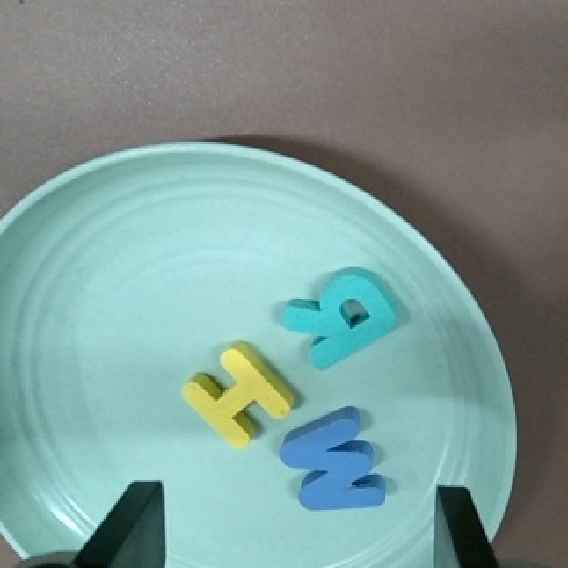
1. the blue letter less than 20 centimetres from the end effector fingertips
Yes or no?
yes
2. With 21 centimetres more along my pointing direction, would I still be short of the pale green plate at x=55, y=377? Yes or no?
no
3. The pale green plate - right of the hand or not? Yes or no?
no
